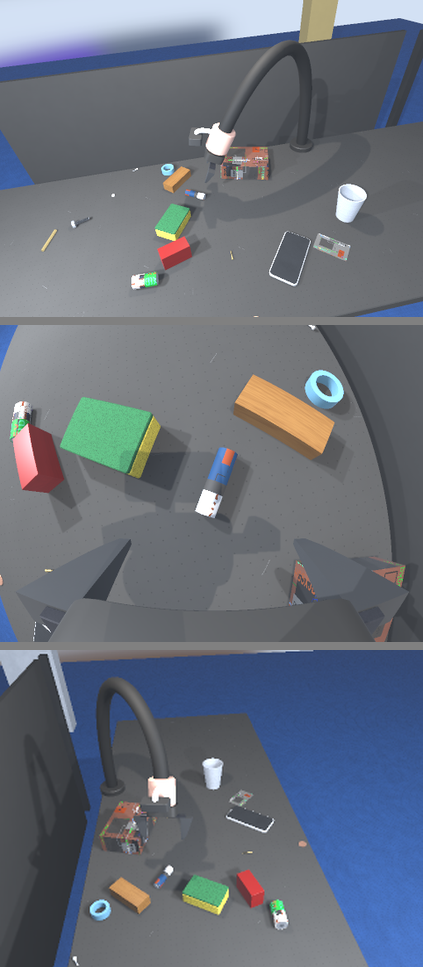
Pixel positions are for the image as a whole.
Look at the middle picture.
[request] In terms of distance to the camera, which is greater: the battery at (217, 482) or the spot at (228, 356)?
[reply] spot at (228, 356)
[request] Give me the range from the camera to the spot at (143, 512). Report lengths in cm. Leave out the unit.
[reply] 22.8
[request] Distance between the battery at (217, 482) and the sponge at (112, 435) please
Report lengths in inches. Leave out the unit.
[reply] 4.7
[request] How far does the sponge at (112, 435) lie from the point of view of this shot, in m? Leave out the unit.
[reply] 0.200
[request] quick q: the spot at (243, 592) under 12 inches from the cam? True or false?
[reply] True
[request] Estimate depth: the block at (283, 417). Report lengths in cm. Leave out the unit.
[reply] 20.3
